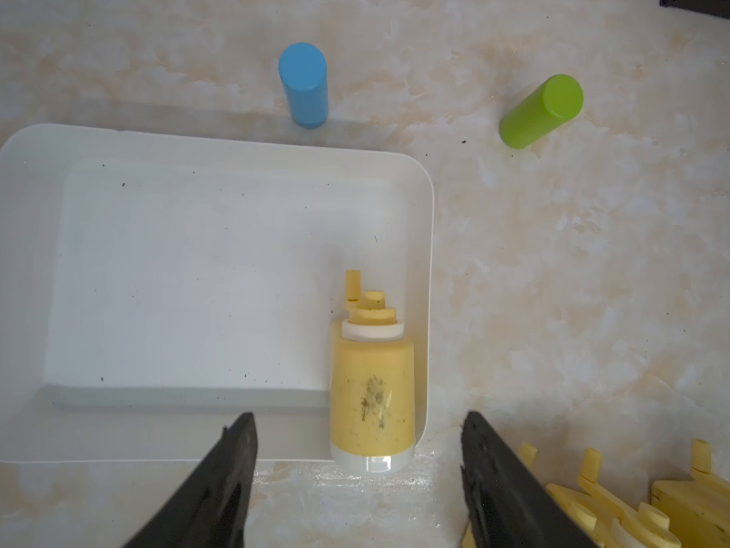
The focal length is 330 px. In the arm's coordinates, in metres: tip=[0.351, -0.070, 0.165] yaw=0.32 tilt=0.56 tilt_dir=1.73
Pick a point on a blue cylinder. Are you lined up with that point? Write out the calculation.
Blue cylinder: at (303, 84)
Spot straight below the gripper: (348, 365)
Gap right in the image ~ -0.026 m
Gap up in the image ~ 0.151 m
Image right, in the arm's axes = (cos(yaw), sin(yaw)) = (cos(0.32), sin(0.32)) = (0.949, 0.315)
Image up, in the arm's axes = (-sin(yaw), cos(yaw)) = (-0.315, 0.949)
Move = gap right * image right + gap up * image up = -0.026 * (0.949, 0.315) + 0.151 * (-0.315, 0.949) = (-0.072, 0.135) m
New position = tip + move = (0.351, -0.070) + (-0.072, 0.135) = (0.279, 0.065) m
Distance to move = sqrt((-0.072)**2 + 0.135**2) = 0.153 m
Lined up (within 0.02 m)? 0.153 >= 0.02, so no
